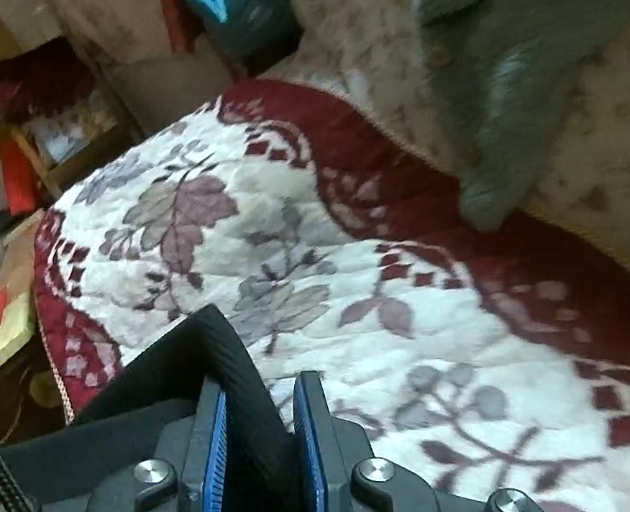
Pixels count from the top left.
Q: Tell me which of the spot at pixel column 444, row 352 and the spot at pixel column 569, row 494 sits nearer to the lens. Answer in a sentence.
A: Of the spot at pixel column 444, row 352 and the spot at pixel column 569, row 494, the lower depth value goes to the spot at pixel column 569, row 494.
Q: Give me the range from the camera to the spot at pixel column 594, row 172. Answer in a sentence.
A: The spot at pixel column 594, row 172 sits 13.2 in from the camera.
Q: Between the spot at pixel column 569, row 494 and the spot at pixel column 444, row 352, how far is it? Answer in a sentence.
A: The distance of the spot at pixel column 444, row 352 from the spot at pixel column 569, row 494 is about 5.6 in.
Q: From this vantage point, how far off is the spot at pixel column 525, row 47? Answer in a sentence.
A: From where the picture was taken, the spot at pixel column 525, row 47 is about 12.9 in away.
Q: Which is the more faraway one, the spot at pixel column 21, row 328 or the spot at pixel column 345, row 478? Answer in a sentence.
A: Between the spot at pixel column 21, row 328 and the spot at pixel column 345, row 478, the greater distance from the camera belongs to the spot at pixel column 21, row 328.
